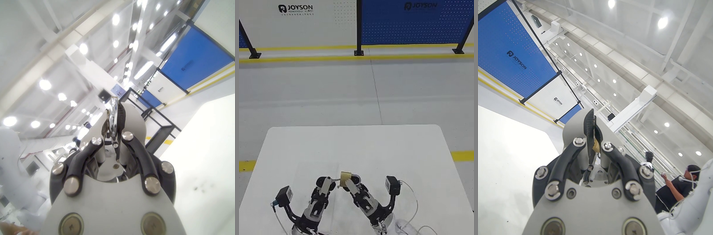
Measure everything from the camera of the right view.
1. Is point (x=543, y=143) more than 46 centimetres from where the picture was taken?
yes
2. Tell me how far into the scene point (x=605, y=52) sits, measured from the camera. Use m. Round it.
about 6.39 metres
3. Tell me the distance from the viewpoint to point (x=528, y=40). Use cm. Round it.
about 170 centimetres
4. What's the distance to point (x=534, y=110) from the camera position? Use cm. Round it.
about 268 centimetres
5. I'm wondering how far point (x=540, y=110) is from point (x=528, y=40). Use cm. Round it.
about 172 centimetres
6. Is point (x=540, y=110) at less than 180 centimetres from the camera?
no
